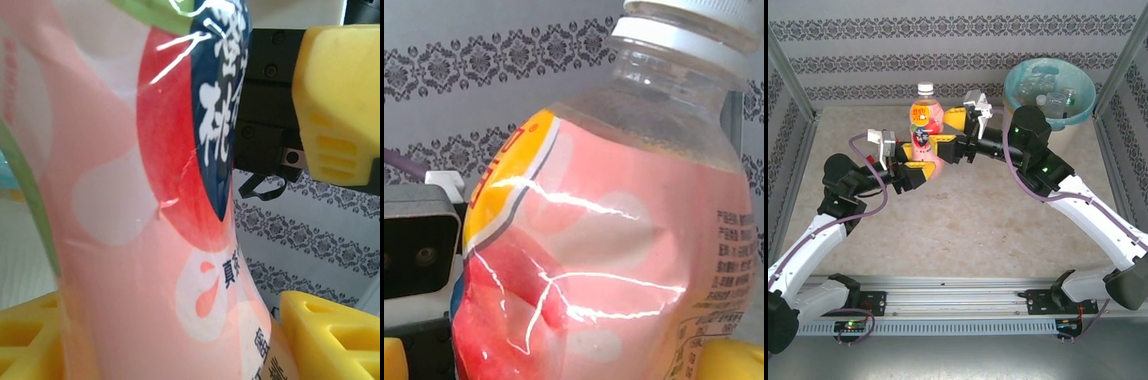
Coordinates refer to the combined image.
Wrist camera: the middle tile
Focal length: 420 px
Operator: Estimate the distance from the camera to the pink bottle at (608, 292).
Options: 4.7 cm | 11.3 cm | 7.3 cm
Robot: 7.3 cm
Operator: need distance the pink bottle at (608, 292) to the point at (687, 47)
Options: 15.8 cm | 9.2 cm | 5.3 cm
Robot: 5.3 cm
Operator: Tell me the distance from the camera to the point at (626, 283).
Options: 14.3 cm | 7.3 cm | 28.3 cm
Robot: 7.3 cm
